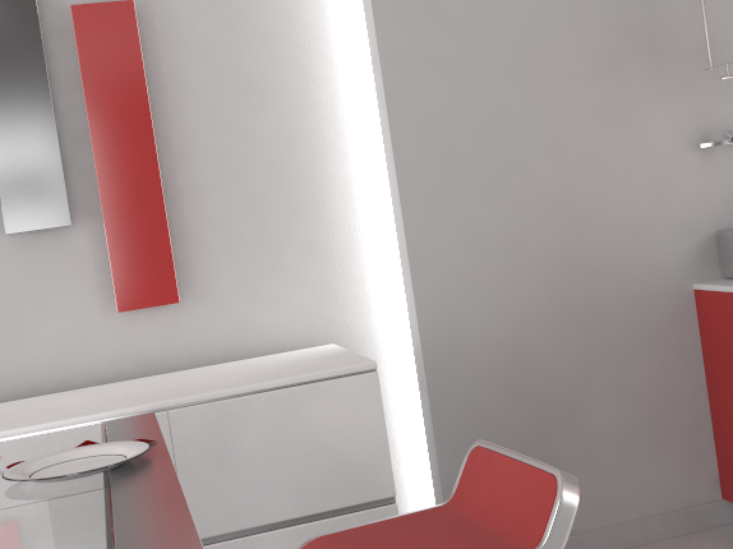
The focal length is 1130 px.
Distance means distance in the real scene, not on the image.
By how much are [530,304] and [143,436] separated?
217 cm

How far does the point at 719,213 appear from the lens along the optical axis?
4.05 metres

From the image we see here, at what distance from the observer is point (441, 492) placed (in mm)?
3846

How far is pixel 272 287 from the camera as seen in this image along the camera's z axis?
3.89 metres

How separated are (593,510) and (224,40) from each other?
207 centimetres

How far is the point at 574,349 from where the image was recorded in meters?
3.93

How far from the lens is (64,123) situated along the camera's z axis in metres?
3.72

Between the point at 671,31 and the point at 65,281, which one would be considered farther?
the point at 671,31

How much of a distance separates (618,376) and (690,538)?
0.63 meters

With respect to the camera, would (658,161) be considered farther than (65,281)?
Yes

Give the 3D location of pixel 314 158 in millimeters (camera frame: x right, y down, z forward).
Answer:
(-178, -400, 3915)

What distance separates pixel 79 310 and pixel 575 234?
1.69 metres

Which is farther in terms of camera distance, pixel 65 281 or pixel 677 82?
pixel 677 82

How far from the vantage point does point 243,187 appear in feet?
12.7

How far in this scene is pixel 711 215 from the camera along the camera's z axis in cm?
405

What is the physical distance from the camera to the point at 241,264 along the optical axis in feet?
12.7

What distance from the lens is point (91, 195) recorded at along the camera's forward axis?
12.3ft

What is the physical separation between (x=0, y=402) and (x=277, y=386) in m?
1.04

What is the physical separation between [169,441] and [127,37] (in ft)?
4.47

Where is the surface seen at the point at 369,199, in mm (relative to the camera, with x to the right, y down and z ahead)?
(12, -262, 3966)

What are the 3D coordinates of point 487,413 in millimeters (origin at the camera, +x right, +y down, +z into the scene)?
(413, 472, 3865)
